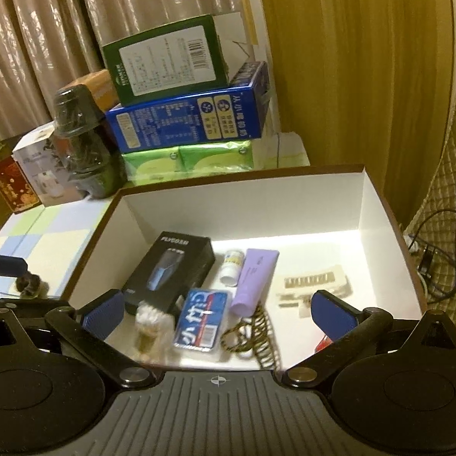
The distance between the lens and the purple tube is 34.9 cm.
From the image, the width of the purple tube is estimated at 3.4 cm.
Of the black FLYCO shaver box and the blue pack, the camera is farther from the black FLYCO shaver box.
